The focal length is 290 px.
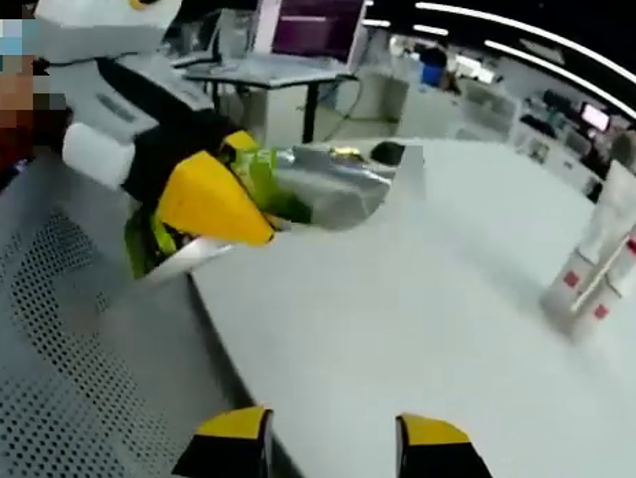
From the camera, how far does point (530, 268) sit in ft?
1.028

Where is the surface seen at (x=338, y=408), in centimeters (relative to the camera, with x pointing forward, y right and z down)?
(16.6, 1.3, 11.0)

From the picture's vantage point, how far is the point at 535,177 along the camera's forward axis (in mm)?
686

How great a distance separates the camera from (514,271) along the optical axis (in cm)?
30.3

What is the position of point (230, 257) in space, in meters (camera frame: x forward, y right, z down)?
(0.273, -0.085, 0.016)

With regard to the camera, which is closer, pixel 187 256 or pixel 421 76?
pixel 187 256

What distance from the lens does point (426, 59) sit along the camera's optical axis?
373.0cm

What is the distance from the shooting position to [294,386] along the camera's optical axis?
0.580ft

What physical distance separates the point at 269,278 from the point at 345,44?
0.593 metres

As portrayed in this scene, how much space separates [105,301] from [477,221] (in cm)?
47.2

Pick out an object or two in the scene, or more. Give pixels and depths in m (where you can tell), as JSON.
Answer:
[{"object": "grey mesh chair", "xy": [13, 392]}, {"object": "sachet", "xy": [333, 190], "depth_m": 0.099}, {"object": "laptop", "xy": [307, 25]}]

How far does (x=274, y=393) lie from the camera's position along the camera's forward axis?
0.562ft

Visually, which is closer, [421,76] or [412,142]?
[412,142]

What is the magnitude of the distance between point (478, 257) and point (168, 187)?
13.15 inches

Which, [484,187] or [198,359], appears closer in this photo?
[198,359]

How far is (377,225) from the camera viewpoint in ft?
1.109

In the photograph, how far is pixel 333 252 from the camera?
292 millimetres

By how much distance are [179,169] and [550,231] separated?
0.576 m
